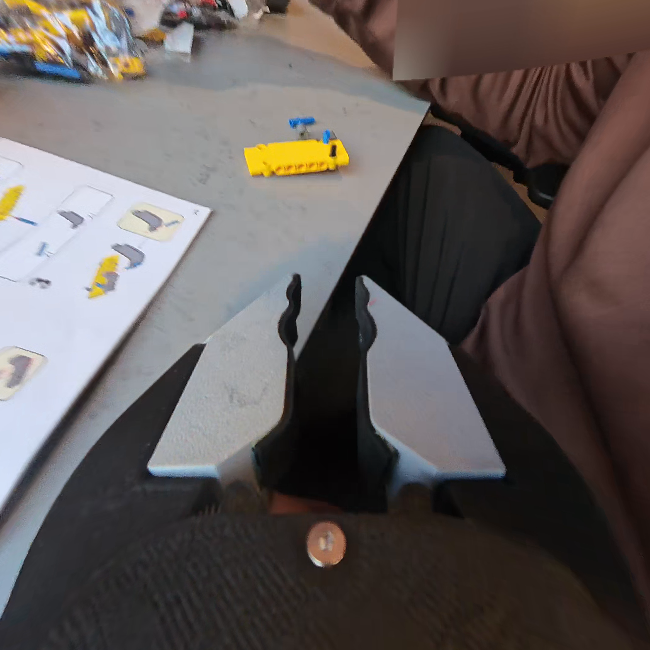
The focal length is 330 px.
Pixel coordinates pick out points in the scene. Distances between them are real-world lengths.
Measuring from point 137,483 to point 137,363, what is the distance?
3.99 inches

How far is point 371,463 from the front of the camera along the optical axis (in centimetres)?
7.7

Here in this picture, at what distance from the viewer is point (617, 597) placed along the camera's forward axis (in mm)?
49

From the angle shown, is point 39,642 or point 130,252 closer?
point 39,642

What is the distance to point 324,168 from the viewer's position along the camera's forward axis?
24.1 centimetres

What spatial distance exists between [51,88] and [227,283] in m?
0.201

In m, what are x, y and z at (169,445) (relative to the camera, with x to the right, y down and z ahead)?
(-0.031, 0.024, 0.069)

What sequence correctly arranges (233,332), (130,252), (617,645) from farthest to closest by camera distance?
(130,252)
(233,332)
(617,645)

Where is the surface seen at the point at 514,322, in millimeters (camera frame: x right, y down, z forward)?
(139, -3, 243)

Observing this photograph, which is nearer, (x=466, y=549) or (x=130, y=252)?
(x=466, y=549)

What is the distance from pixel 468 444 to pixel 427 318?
278 millimetres

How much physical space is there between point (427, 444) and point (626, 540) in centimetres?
16.5

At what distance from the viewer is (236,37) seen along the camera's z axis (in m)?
0.331

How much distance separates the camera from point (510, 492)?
61 mm

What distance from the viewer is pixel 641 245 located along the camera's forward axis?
16.8 cm

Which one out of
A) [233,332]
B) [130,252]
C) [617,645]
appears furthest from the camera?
[130,252]

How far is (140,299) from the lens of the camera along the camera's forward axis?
16.2cm

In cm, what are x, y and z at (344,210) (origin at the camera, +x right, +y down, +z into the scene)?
(1.4, -8.3, 23.6)

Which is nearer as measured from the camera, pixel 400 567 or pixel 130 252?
pixel 400 567

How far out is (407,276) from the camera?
0.354 meters

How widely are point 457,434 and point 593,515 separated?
0.079 ft

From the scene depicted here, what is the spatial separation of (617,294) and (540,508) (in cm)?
16.9

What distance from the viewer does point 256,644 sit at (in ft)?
0.140
